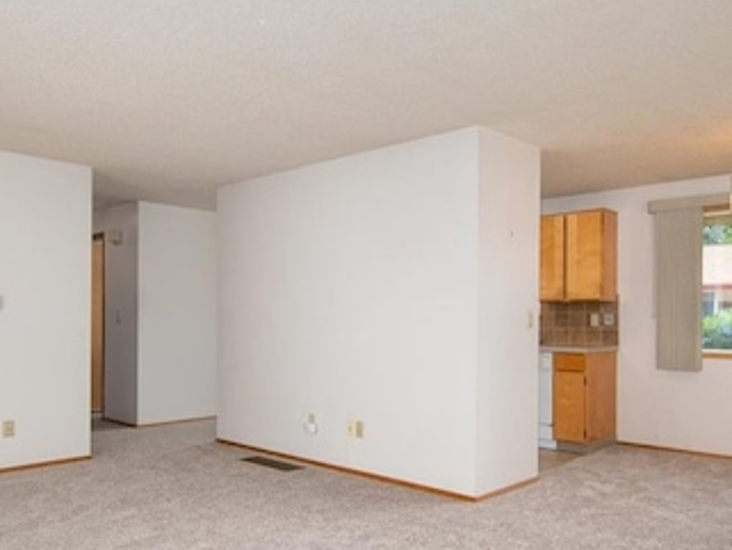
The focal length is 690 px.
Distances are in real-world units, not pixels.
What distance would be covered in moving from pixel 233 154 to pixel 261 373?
1951 mm

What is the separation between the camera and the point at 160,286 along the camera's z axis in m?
7.32

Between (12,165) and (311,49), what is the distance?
10.6ft

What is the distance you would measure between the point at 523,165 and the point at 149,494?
336 centimetres

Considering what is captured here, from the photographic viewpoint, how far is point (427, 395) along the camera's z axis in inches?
185

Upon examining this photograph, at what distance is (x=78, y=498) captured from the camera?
14.4ft

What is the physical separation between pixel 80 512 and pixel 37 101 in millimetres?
2396

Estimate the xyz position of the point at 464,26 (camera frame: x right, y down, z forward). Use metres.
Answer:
(0.40, -1.03, 2.86)

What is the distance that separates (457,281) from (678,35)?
204cm

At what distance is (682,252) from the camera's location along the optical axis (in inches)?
240

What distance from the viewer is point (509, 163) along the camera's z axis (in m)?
4.75

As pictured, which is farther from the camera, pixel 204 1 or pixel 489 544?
pixel 489 544

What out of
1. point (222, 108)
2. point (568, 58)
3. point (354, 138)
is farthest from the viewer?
point (354, 138)

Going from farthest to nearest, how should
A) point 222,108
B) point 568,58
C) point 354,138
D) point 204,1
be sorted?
1. point 354,138
2. point 222,108
3. point 568,58
4. point 204,1

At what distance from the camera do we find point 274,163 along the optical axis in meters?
5.51

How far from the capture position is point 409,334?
4.85 m

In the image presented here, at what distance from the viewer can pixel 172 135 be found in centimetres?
462

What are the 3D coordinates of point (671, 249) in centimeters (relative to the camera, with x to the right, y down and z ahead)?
(267, -22, 617)

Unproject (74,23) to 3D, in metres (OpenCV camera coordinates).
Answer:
(-1.20, -1.03, 2.80)

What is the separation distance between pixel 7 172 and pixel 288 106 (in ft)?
8.44

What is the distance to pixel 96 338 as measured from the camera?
25.7 feet

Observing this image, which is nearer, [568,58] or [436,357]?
[568,58]

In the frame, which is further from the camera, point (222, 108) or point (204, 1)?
point (222, 108)
